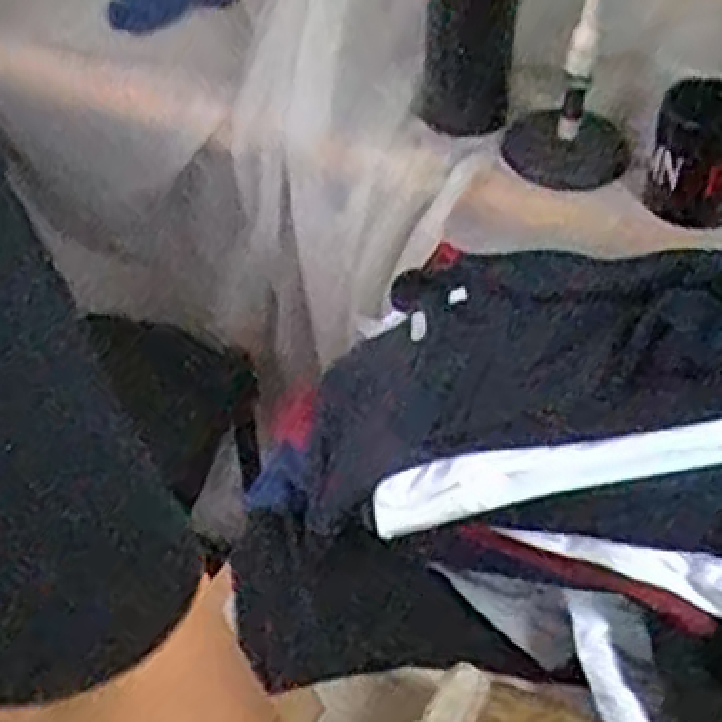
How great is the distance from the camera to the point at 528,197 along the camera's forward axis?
1.084 m

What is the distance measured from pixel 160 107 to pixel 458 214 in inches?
13.50

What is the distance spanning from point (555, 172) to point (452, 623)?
476 mm

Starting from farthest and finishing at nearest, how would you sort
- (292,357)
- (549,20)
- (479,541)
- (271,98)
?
(292,357), (271,98), (549,20), (479,541)

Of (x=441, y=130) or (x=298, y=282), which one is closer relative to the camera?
(x=441, y=130)

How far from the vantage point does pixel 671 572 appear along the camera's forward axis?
669 mm

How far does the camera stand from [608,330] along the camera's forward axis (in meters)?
0.747

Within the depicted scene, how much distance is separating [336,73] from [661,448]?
573mm

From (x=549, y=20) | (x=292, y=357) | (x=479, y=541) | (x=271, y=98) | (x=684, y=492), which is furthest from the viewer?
(x=292, y=357)

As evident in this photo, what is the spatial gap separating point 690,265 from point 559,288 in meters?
0.089

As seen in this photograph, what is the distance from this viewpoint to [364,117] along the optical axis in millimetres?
1099

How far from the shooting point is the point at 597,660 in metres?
0.737

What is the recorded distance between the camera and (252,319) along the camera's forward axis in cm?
128.0

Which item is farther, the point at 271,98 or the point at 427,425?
the point at 271,98

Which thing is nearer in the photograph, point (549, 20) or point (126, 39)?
point (549, 20)

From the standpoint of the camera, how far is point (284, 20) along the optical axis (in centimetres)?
114.2

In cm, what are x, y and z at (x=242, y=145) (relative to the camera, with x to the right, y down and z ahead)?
(-11.9, -21.7, 117.8)

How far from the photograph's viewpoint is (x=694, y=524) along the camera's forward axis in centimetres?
65.1

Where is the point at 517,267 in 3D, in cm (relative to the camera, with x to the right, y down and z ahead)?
(10.9, -6.5, 81.9)

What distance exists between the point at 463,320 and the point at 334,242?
387mm

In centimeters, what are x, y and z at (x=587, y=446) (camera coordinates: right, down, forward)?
(13.2, 5.0, 68.3)

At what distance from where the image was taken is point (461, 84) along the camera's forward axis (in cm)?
106.8

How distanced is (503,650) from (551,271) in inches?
10.51
